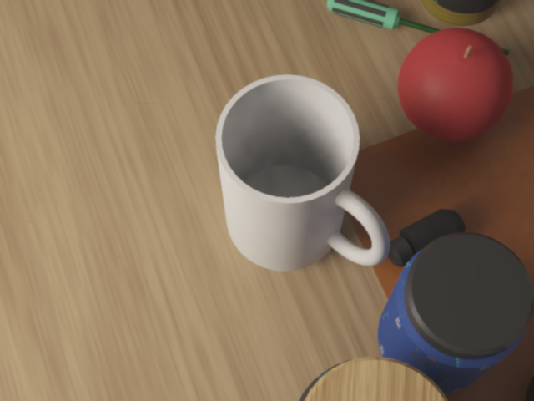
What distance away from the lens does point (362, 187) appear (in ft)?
1.774

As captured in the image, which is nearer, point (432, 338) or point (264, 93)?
point (432, 338)

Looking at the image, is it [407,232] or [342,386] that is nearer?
[342,386]

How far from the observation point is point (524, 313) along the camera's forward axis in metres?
0.400

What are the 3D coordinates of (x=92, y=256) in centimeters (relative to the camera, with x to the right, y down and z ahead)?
(-11.2, 3.6, 52.3)

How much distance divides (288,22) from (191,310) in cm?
22.4

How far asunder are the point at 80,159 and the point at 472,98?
0.260 metres

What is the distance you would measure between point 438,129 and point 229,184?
0.519ft

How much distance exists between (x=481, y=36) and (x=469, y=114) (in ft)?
0.171

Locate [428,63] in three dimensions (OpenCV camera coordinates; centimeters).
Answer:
(10.0, -8.5, 50.5)

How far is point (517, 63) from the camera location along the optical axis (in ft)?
1.896

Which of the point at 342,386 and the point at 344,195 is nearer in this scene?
the point at 342,386

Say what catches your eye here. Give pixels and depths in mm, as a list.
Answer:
- screwdriver [376, 15]: 578 mm
- mug [290, 160]: 536 mm

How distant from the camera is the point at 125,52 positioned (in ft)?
1.911

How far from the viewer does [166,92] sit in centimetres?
57.0

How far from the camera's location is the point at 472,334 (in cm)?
39.6

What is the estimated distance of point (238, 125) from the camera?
46.3 cm

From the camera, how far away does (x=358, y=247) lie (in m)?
0.490
